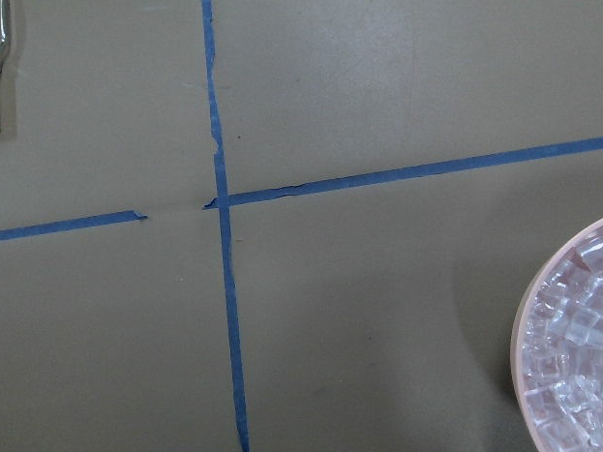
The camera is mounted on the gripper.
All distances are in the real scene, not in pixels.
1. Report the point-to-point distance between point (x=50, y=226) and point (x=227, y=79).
21.9 cm
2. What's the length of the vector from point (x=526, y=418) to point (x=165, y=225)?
31.7 cm
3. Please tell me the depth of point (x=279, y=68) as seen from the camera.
41.4 cm
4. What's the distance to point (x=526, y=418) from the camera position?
25.6 cm
